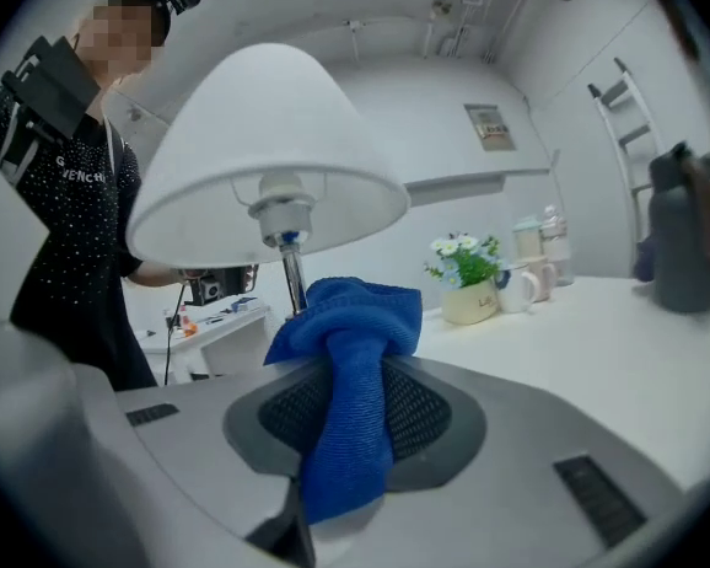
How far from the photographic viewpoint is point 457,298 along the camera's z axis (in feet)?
1.168

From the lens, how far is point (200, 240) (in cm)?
16.9

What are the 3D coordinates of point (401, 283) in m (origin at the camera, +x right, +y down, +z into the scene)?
(0.385, -0.003, 1.533)

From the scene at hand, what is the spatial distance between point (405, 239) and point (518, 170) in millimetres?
1328

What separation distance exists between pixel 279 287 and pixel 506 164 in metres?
2.361

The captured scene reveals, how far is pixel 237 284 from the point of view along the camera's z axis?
286 mm

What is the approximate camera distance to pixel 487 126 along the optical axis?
1.181 metres

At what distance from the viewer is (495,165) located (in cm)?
122.0

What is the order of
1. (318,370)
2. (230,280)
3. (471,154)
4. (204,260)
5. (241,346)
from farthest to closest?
(241,346)
(471,154)
(230,280)
(204,260)
(318,370)

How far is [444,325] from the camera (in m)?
0.380

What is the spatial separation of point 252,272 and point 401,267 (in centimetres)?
135.8

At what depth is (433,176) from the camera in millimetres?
1283

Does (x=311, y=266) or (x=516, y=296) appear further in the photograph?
(x=311, y=266)

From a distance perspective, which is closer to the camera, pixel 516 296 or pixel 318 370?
pixel 318 370

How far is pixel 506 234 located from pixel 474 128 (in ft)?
3.410

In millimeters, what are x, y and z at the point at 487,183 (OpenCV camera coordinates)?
(1243, -913, 1376)

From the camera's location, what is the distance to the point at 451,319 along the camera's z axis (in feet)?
1.236
